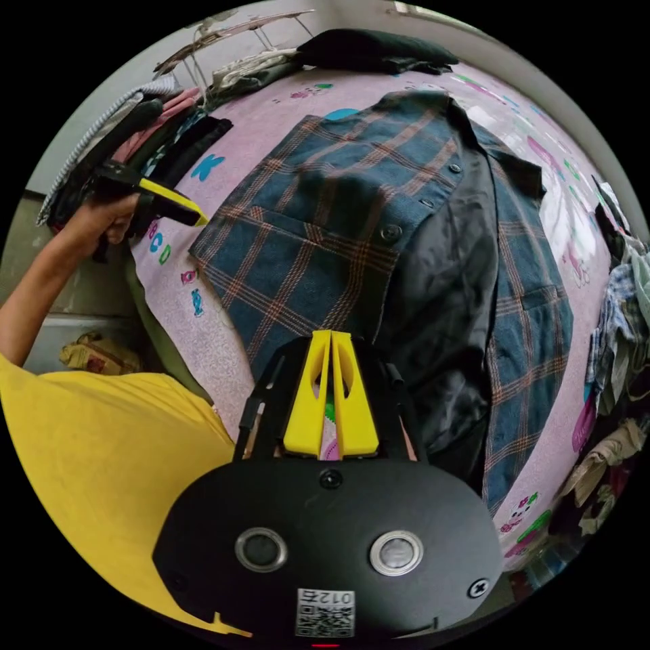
**Question:** In terms of distance from the camera, does pixel (x=224, y=243) exceed pixel (x=447, y=432)?
**Answer:** yes

**Question:** What's the z-distance of pixel (x=374, y=381) from the camera? Reply in plain English.
**Answer:** Seen from the camera, pixel (x=374, y=381) lies at a depth of 3.2 inches.

**Question:** Checking: how far is pixel (x=437, y=221) from my camera right now? Reply in plain English.
**Answer:** Pixel (x=437, y=221) has a depth from the camera of 7.3 inches.

**Question:** Estimate the depth separation of pixel (x=213, y=372) relative to pixel (x=418, y=313). Reply in plain English.
**Answer:** How much farther pixel (x=213, y=372) is than pixel (x=418, y=313) from the camera: 2.6 inches.

**Question:** How far is pixel (x=248, y=287) from me, looking through this camera? Reply in plain English.
**Answer:** From the viewpoint of this photo, pixel (x=248, y=287) is 9.7 inches away.

